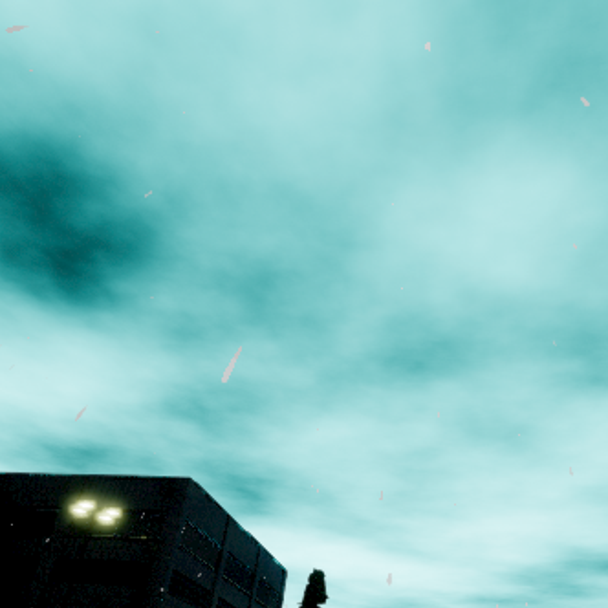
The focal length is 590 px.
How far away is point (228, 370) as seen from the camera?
2.32 meters

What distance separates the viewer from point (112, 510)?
2957 centimetres

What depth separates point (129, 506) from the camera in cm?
4062

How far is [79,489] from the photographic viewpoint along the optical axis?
42.2 m

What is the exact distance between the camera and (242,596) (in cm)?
4871

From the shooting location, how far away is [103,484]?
42201mm
